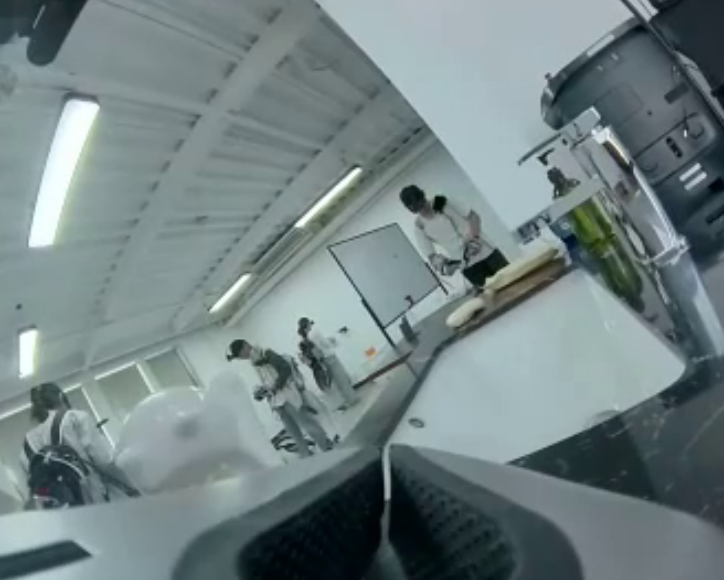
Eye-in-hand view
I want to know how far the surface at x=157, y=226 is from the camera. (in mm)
2871 millimetres
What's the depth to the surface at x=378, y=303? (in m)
2.926 metres
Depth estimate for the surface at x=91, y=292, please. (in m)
3.379 metres
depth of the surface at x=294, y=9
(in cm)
179.6 centimetres
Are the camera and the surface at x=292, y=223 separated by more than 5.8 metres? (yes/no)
No
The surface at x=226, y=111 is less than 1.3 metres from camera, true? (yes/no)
No
